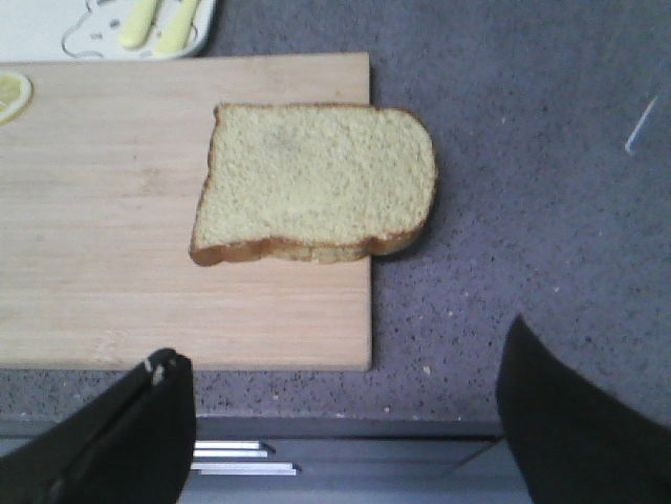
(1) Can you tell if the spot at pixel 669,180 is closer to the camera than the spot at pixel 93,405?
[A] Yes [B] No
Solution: B
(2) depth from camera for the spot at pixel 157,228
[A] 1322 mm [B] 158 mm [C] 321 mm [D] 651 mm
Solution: C
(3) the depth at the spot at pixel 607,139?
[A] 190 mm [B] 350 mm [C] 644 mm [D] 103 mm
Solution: B
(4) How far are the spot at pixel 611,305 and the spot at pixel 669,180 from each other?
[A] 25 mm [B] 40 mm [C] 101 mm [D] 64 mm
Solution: C
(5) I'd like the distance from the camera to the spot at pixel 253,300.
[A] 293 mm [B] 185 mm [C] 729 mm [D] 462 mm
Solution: A
